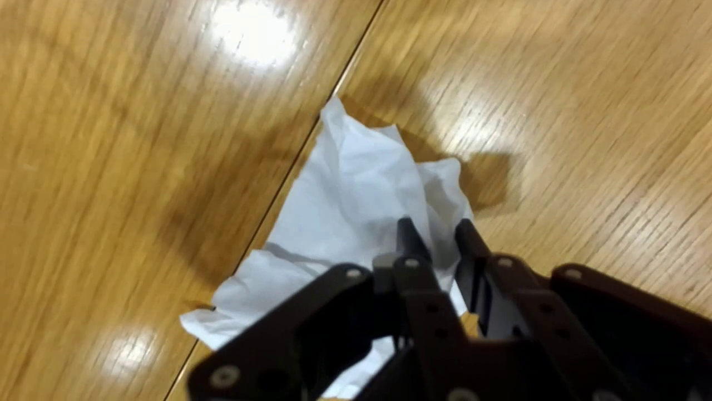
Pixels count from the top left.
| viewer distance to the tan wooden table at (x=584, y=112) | 0.189 m |
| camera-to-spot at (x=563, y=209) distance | 0.204 m |
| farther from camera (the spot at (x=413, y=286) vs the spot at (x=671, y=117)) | The spot at (x=671, y=117) |
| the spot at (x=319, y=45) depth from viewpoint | 0.183 m |
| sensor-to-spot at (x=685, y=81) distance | 0.183 m |
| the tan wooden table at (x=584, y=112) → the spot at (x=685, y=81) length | 0.044 m |
